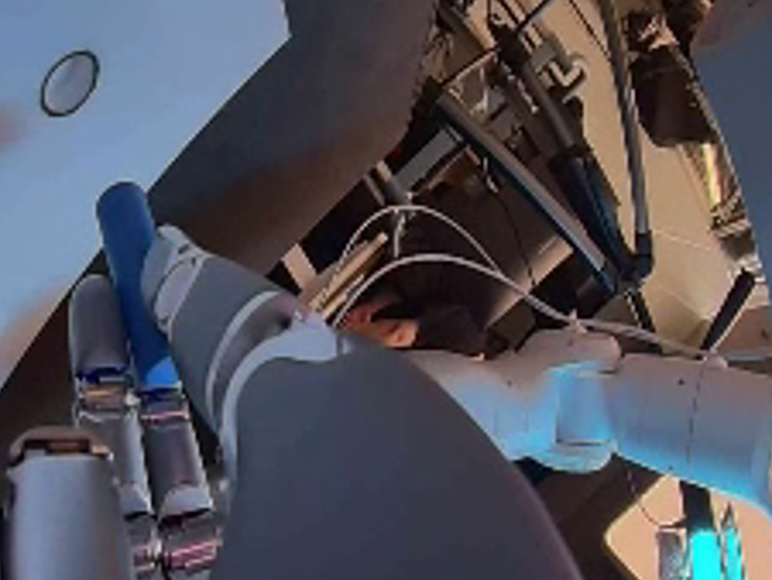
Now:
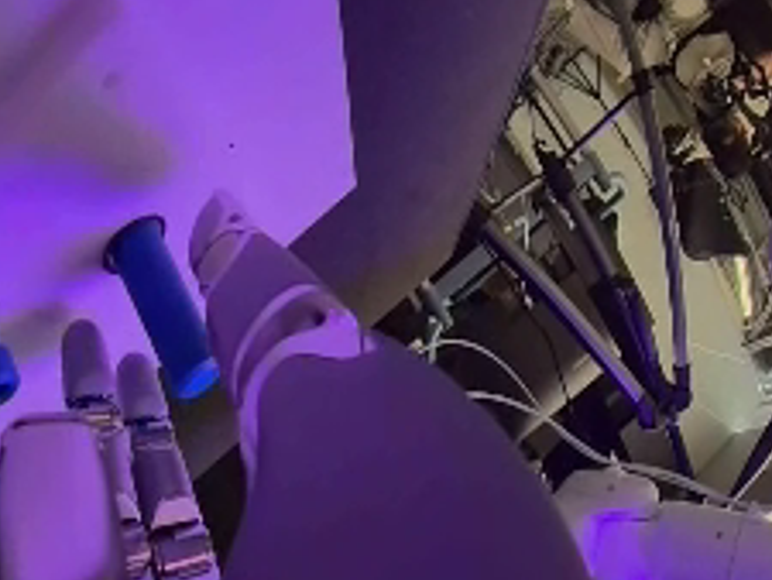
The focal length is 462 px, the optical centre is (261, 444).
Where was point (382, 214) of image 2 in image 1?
[325, 76]
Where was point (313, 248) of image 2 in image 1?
[259, 104]
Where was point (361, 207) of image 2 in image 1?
[301, 64]
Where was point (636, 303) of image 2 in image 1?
[594, 172]
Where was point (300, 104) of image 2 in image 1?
out of view
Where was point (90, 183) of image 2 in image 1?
[27, 17]
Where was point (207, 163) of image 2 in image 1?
[137, 0]
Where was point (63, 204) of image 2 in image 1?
[2, 37]
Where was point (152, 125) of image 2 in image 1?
out of view
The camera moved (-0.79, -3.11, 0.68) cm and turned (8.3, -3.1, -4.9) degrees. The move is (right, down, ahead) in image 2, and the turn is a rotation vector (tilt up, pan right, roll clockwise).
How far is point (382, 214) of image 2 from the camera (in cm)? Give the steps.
Match in image 1: (325, 76)
Lens distortion: too large to triangulate
Depth by eye ≈ 28.2 cm
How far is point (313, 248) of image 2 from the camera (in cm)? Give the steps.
Match in image 1: (259, 104)
Lens distortion: too large to triangulate
Depth by eye ≈ 25.5 cm
